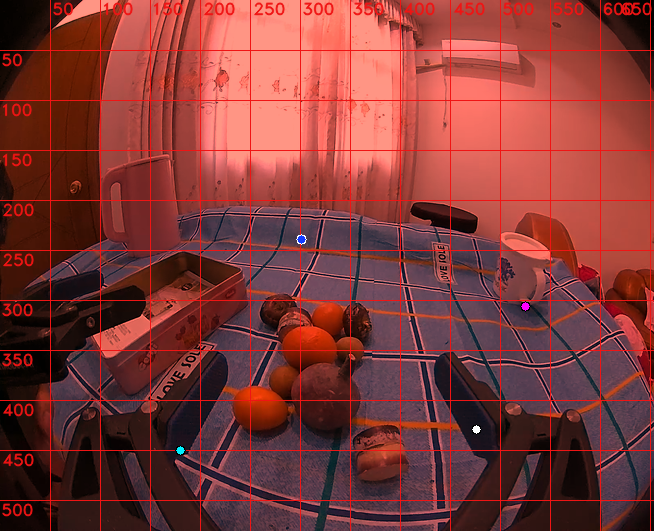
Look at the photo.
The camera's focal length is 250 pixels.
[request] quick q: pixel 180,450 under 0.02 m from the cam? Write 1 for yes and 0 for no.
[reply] 0
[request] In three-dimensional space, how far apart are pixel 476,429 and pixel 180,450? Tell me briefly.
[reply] It's about 0.100 m.
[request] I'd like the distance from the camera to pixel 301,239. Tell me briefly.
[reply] Pixel 301,239 sits about 0.476 m away.
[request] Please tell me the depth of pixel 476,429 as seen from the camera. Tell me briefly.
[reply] It's 0.064 m away.
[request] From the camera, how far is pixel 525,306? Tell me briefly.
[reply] 0.319 m from the camera.
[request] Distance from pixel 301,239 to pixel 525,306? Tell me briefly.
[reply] It comes to 0.424 m.
